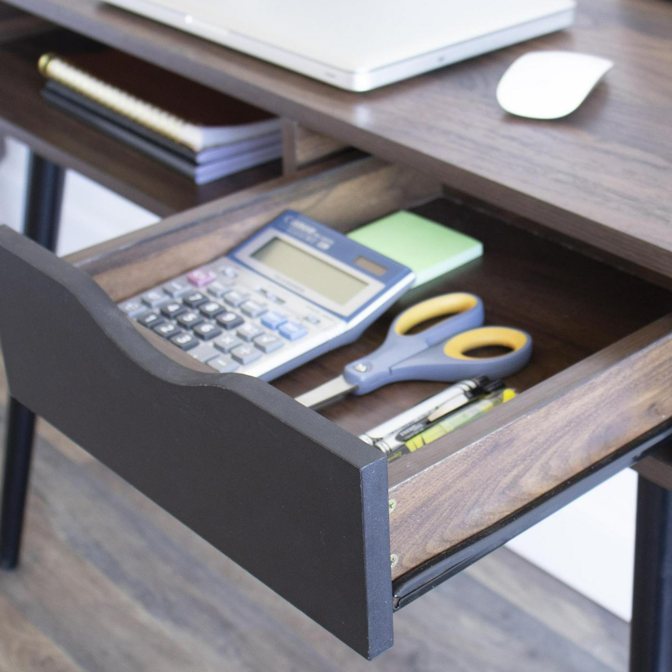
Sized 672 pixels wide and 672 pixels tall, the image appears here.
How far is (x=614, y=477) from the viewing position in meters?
1.34

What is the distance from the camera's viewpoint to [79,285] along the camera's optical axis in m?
0.60

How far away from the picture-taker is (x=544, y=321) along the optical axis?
76 centimetres

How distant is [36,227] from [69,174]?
716 mm

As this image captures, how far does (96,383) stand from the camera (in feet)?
2.04

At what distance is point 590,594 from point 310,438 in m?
1.05

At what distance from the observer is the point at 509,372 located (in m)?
0.69

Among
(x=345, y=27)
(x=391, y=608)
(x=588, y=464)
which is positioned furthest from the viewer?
(x=345, y=27)

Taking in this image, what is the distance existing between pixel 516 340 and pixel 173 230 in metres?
0.25

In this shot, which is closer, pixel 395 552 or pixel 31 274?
pixel 395 552

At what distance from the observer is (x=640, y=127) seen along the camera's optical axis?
71 cm

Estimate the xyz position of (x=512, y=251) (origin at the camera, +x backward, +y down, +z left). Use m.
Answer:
(-0.86, -0.07, -0.15)

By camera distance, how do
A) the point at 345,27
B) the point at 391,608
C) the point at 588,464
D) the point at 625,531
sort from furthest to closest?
the point at 625,531
the point at 345,27
the point at 588,464
the point at 391,608

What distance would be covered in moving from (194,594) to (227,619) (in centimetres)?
7

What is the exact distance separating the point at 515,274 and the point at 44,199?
0.74 meters

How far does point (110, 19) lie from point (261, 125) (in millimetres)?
162

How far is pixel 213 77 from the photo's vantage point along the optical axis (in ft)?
2.71

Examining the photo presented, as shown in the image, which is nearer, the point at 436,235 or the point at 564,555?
the point at 436,235

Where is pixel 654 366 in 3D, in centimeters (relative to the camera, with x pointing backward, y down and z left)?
(-61, 2, -19)

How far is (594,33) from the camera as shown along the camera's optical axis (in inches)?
34.4

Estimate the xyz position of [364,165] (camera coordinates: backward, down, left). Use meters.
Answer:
(-0.84, -0.14, -0.02)

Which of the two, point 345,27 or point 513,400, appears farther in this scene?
point 345,27

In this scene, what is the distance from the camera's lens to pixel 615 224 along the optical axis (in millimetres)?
581
